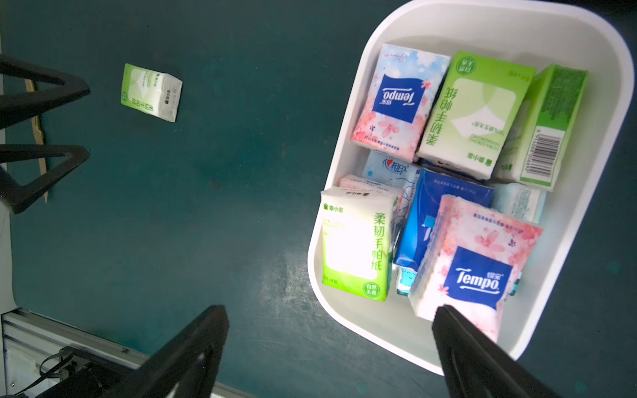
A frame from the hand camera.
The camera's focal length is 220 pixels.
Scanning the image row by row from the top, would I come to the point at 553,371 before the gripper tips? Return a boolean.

false

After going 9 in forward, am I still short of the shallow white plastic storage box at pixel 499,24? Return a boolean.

false

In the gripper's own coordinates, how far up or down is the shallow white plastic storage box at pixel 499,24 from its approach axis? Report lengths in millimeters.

up by 119

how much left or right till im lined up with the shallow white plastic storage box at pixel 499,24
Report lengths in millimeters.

right by 121

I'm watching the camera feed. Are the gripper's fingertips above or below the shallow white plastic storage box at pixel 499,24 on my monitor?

below

